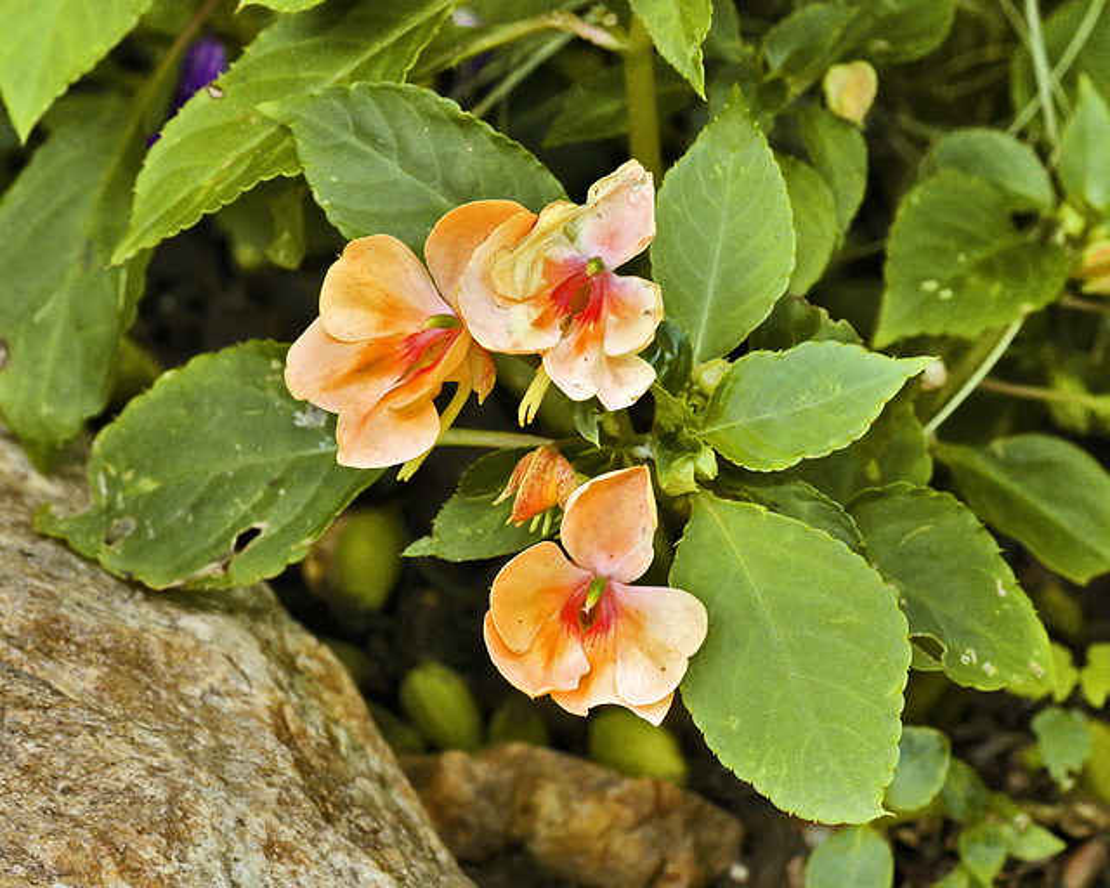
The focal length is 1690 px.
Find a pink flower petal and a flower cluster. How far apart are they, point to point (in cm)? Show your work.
Pink flower petal: at (496, 309), depth ≈ 27.2 cm
Flower cluster: at (481, 314), depth ≈ 27.1 cm
Gap in the image plane ≈ 0.3 cm
Depth gap = 27.2 − 27.1 = 0.1 cm
Straight-line distance = √(gap in the image plane² + depth gap²) = √(0.3² + 0.1²) = 0.3 cm
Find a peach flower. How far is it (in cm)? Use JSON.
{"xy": [396, 340], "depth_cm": 28.3}
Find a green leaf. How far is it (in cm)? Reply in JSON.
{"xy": [210, 477], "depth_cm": 33.1}
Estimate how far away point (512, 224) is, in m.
0.269
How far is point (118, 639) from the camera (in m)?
0.309
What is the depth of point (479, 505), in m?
0.297
